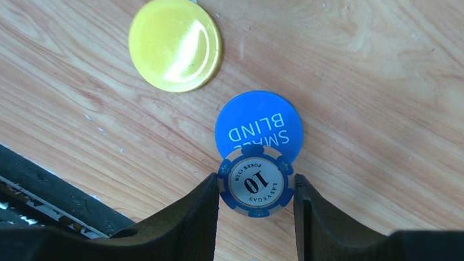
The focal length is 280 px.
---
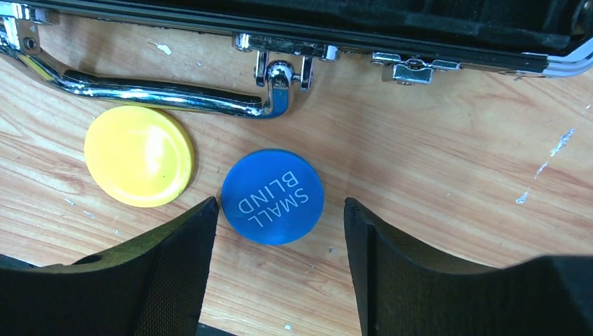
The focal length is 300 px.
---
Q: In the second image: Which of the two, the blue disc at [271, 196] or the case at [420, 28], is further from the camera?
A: the blue disc
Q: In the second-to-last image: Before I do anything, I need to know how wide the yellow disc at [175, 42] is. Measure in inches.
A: approx. 2.0 inches
